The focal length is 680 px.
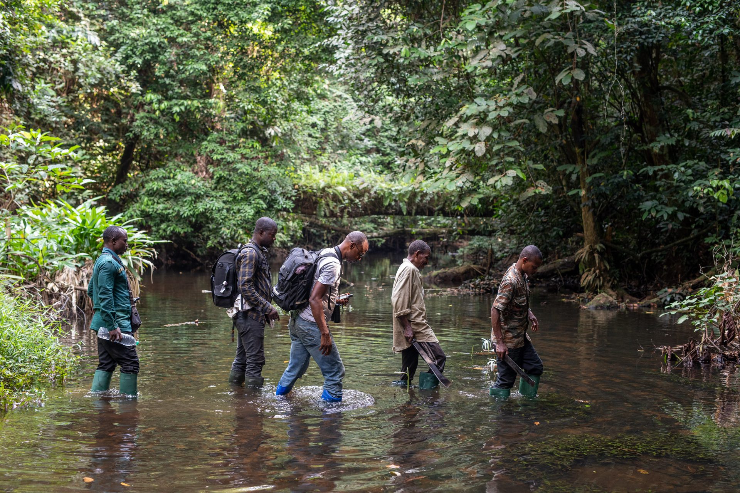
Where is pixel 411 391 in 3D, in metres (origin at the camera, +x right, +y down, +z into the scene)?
(0.46, 1.61, 7.54)

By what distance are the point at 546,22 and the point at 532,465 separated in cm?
900

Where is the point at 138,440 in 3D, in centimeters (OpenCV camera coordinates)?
(-186, 156, 545)

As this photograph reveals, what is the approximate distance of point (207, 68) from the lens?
21.6m

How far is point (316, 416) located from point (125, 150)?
66.3 ft

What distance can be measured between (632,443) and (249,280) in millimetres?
3918

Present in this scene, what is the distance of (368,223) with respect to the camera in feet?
107

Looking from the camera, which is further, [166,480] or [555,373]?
[555,373]

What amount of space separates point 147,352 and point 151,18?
49.2 feet

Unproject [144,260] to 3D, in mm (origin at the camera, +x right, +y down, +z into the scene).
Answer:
(-3935, 245, 11844)

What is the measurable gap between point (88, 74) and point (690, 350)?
51.6ft

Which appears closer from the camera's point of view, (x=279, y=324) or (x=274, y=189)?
(x=279, y=324)

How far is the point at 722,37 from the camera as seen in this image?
1407 centimetres

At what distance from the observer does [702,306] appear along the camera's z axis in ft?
30.7

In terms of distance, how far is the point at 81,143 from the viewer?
73.6 ft

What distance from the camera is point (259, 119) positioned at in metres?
23.9

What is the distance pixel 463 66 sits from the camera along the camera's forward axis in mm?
15125

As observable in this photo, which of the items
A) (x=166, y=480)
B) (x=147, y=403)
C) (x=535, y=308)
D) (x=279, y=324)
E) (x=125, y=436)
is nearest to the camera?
(x=166, y=480)

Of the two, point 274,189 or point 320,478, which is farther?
point 274,189

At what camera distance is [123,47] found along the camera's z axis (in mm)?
20844

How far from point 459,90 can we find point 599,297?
5721mm

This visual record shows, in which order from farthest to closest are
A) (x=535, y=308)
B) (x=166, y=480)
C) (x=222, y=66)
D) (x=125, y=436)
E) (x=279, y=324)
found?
(x=222, y=66)
(x=535, y=308)
(x=279, y=324)
(x=125, y=436)
(x=166, y=480)

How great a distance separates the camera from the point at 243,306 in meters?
7.12
